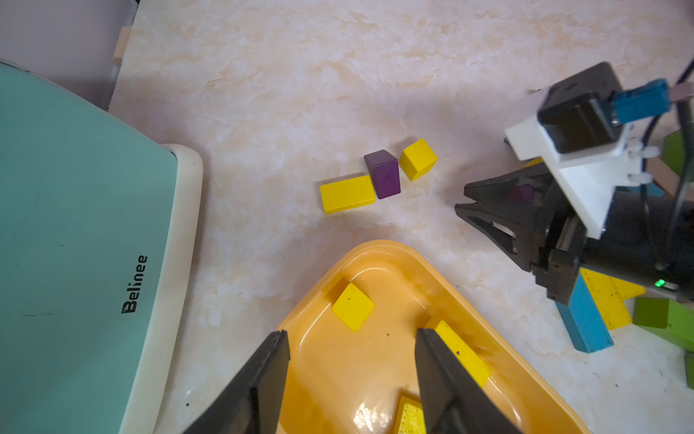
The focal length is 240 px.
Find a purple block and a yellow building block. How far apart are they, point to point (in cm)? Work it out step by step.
Purple block: at (381, 163), depth ≈ 27.3 cm
Yellow building block: at (418, 158), depth ≈ 27.6 cm
Offset in the image plane ≈ 4.2 cm
Depth offset = 27.6 - 27.3 = 0.3 cm
Straight-line distance = √(offset in the image plane² + depth offset²) = √(4.2² + 0.3²) = 4.2 cm
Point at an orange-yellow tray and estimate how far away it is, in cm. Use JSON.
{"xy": [350, 374], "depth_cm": 23.5}
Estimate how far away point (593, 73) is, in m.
0.125
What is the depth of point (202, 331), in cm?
24.7
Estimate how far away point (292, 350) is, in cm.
23.3
